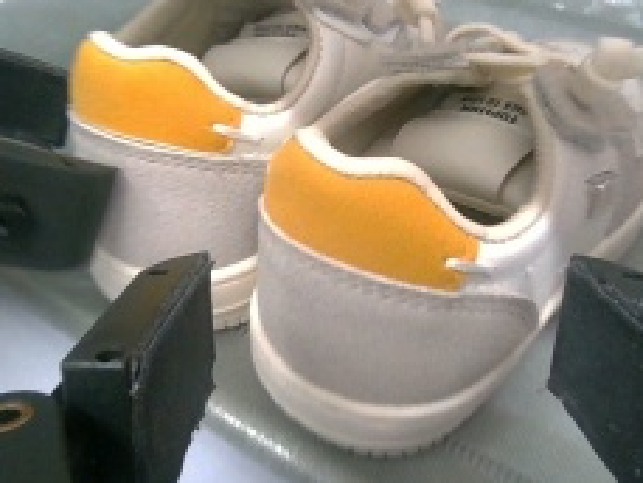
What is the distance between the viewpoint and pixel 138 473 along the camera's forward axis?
0.219ft

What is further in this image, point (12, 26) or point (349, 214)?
point (12, 26)

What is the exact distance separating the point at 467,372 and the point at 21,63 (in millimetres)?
150

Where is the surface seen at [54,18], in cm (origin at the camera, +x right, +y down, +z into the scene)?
(-12.5, -10.5, 29.2)

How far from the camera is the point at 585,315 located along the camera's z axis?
0.288ft

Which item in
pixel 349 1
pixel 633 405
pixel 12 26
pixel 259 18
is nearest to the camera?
pixel 633 405

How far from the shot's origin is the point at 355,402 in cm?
10.8

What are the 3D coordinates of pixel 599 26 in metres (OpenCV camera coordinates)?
(0.122, -0.094, 0.271)

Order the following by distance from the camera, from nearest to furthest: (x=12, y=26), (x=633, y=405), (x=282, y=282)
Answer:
(x=633, y=405) < (x=282, y=282) < (x=12, y=26)

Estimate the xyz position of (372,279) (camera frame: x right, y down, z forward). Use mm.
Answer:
(8, 6, 91)

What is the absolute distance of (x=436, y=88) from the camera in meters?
0.131

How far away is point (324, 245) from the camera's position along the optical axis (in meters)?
0.094

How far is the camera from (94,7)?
0.299m

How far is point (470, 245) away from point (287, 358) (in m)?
0.040

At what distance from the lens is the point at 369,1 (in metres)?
0.132

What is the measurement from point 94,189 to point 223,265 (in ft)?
0.135

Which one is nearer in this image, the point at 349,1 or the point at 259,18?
the point at 349,1

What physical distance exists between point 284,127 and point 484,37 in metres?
0.045

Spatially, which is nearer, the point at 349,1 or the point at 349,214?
the point at 349,214

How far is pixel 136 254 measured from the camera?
0.454 ft

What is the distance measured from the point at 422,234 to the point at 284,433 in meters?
0.074

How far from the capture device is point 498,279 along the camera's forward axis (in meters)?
0.095

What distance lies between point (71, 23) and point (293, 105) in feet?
0.681
